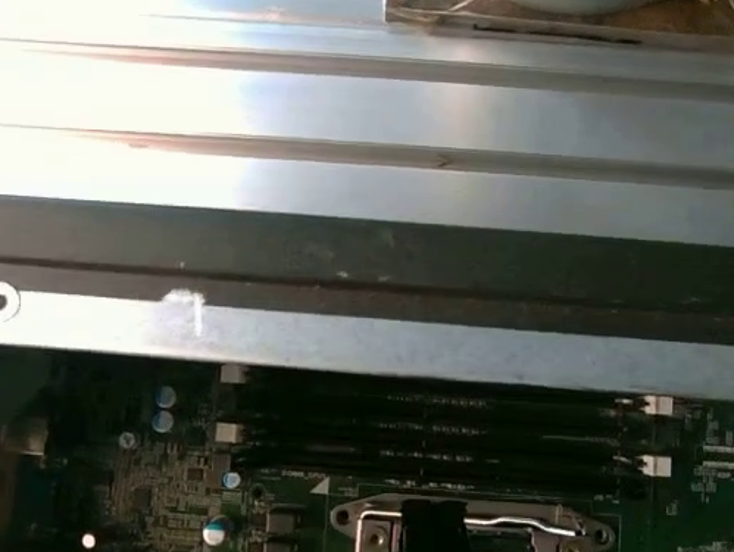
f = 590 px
[request] Where along the depth axis is the spot at pixel [693, 250], counting from the camera? Tell me briefly.
[reply] Looks like 6.9 centimeters.
[request] whether the spot at pixel [617, 483] is farther from the viewer than the spot at pixel [433, 262]
(yes/no)
[reply] yes
[request] How far are the spot at pixel [66, 164] and the spot at pixel [617, 483] from each other? Tell me briefly.
[reply] Roughly 25.8 centimeters in a straight line.
[request] Estimate the distance between the camera and the spot at pixel [533, 321]. Tell me briefly.
[reply] Roughly 6.9 centimeters.
[request] Depth-wise, the spot at pixel [555, 184] or the spot at pixel [664, 393]: which comes first? Tell me briefly.
[reply] the spot at pixel [664, 393]
